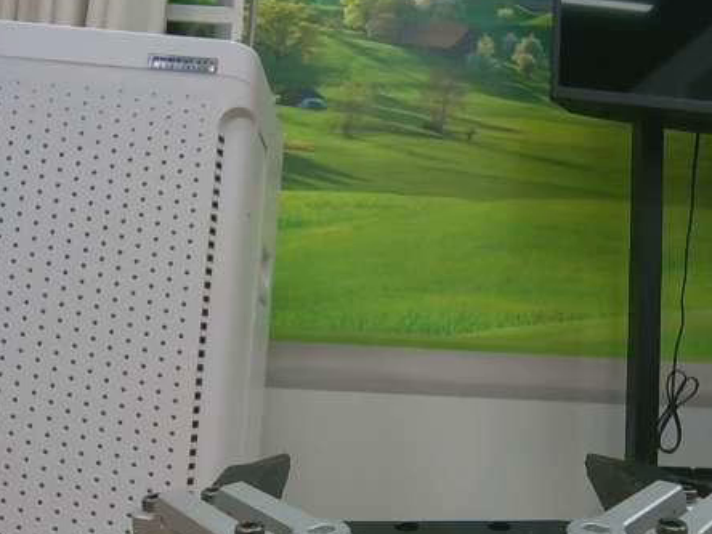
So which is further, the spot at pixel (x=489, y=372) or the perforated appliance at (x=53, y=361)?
spot at pixel (x=489, y=372)
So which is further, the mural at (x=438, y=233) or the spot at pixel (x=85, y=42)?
mural at (x=438, y=233)
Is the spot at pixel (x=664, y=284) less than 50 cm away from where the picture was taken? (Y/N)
N
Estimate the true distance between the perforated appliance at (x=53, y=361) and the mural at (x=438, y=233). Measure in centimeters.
73.2
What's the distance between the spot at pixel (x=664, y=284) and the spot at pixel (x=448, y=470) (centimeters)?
54.2
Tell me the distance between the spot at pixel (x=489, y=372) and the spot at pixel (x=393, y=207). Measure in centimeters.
35.7
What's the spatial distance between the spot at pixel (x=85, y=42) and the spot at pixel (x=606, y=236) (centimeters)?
91.7
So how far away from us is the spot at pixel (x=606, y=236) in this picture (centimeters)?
118.2
